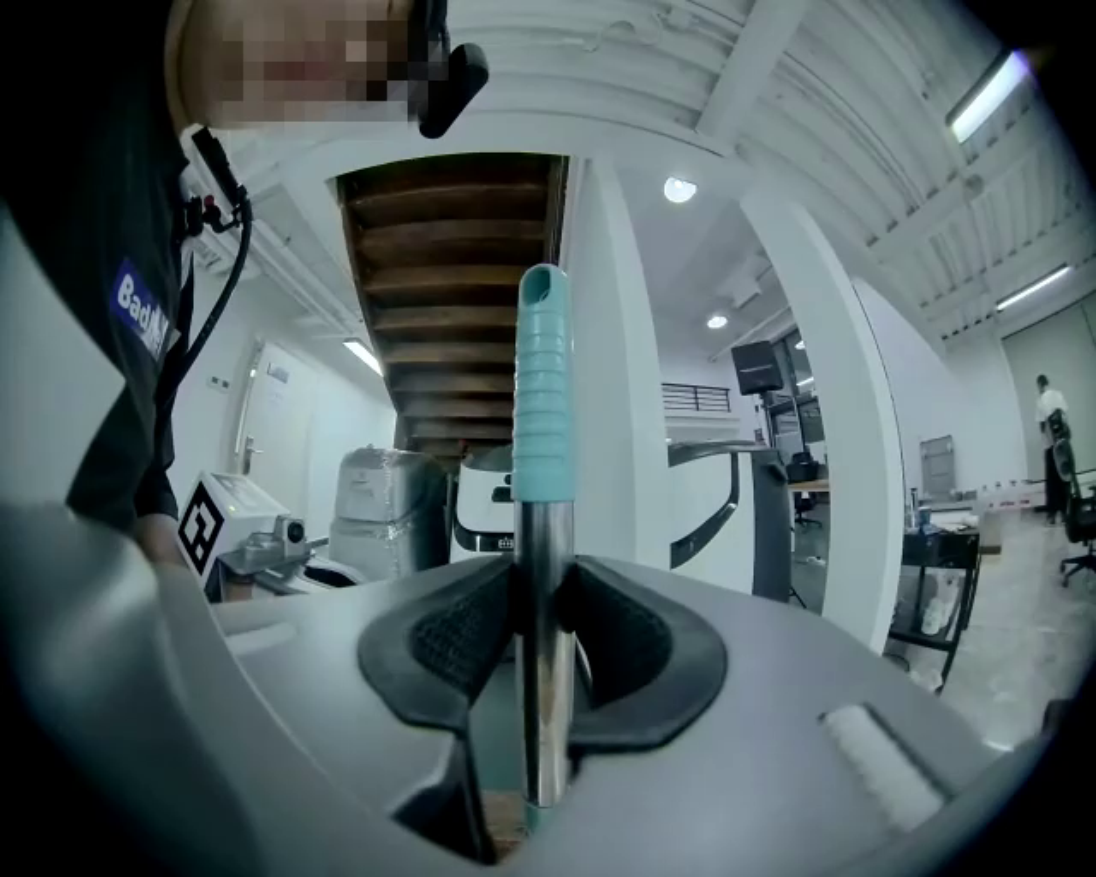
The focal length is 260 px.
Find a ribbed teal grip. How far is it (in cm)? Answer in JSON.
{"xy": [542, 382], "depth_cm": 9.8}
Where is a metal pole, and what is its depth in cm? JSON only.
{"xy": [545, 525], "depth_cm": 8.9}
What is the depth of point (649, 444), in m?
0.62
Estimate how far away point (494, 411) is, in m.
2.22
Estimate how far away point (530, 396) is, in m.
0.10
